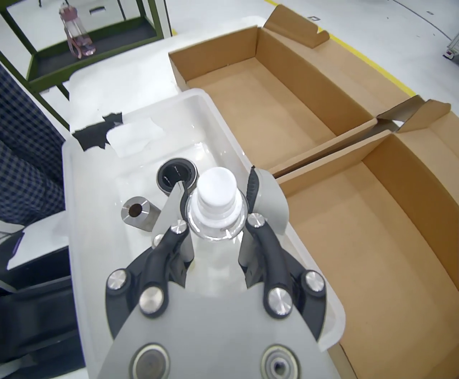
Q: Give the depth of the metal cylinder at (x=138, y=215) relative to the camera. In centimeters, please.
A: It's 22.6 centimeters away.
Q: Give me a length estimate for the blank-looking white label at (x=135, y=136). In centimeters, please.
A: Looks like 7.4 centimeters.
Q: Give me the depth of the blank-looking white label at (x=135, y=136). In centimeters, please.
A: It's roughly 24.8 centimeters from the lens.
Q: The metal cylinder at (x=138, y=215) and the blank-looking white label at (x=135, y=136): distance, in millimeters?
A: That's roughly 113 millimeters.
